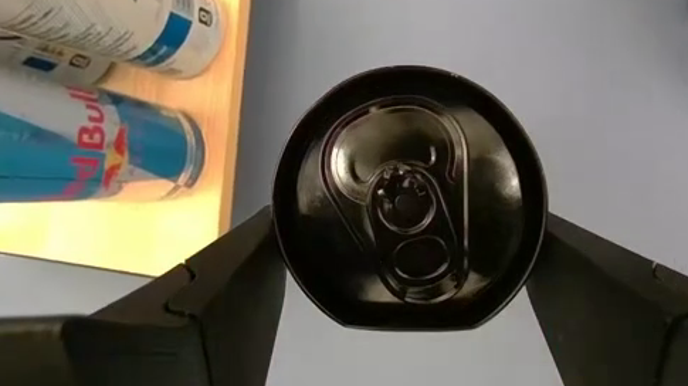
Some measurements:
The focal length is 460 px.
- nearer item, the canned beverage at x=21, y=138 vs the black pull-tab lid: The black pull-tab lid
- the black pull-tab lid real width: 5.3 cm
